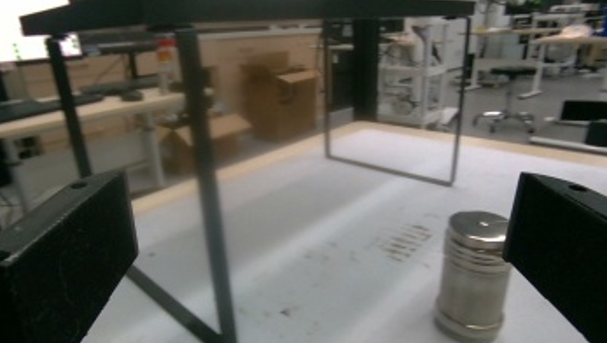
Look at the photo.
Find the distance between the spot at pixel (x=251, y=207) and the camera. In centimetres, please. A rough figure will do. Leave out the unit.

45

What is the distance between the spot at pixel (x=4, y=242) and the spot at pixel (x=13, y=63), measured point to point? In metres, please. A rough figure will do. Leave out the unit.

1.65

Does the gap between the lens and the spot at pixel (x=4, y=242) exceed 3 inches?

No.

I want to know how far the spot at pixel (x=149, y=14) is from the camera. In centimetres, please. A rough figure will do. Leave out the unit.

16

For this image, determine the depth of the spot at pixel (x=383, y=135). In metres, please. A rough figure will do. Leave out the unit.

0.72

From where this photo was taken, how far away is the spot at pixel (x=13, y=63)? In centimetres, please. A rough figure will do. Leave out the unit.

130

